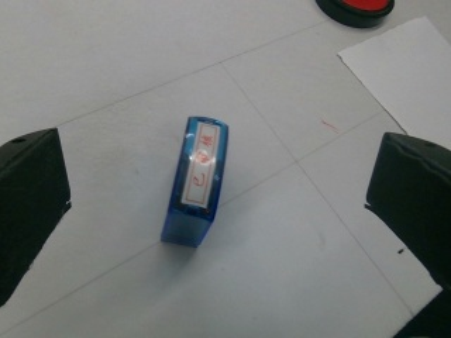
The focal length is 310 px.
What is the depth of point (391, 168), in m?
0.080
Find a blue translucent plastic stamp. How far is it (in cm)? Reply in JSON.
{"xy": [200, 168], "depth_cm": 12.4}
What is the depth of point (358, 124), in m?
0.218
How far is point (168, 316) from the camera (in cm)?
15.0
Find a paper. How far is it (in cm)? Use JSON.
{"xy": [437, 96], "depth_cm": 24.1}
